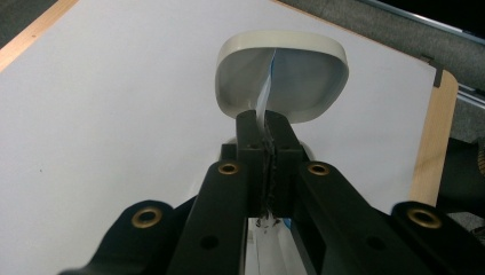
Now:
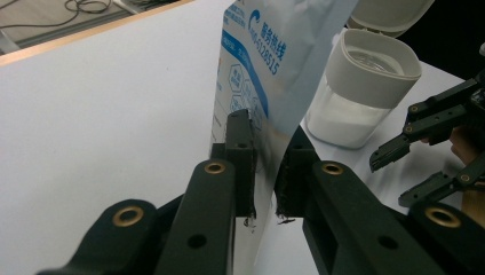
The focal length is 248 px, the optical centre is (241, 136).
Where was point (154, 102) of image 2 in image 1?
[33, 237]
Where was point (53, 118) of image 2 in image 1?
out of view
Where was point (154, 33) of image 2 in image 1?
[17, 106]
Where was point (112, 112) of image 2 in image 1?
out of view
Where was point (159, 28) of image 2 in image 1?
[22, 92]
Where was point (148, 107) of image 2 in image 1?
[25, 249]
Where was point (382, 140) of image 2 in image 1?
hidden
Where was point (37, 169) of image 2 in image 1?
out of view
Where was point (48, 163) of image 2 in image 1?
out of view
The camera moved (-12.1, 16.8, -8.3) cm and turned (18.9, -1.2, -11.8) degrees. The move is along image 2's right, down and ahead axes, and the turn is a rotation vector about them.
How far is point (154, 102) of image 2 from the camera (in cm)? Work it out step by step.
Same point in image 1: (33, 237)
Lens distortion: small
Without the rotation = (33, 237) rotated by (-18.9, 1.2, 11.8) degrees = (-23, 290)
Parallax in y = 290 − 102 = 188 px
Pixels from centre = 290 − 136 = 154 px
Depth = (focal length × move down − pixels from centre × move ahead) ÷ parallax = (248 × 16.8 − 154 × (-8.3)) ÷ 188 = (4166.4 − (-1278.2)) ÷ 188 = 5444.6 ÷ 188 = 29.0 cm
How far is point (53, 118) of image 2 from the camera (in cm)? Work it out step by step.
Same point in image 1: out of view, so can't triangulate
Estimated depth ≈ 25.2 cm
